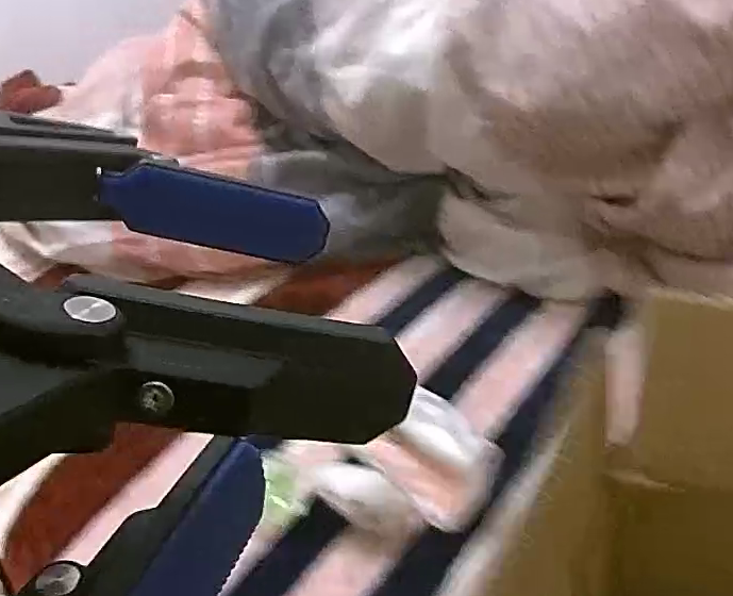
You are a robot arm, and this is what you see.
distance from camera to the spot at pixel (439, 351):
18.1 in
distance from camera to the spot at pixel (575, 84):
14.7 in
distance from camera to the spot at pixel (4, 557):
15.1 in
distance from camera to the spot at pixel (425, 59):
16.6 in
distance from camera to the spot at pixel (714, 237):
15.0 in
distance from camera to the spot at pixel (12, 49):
78.0 in
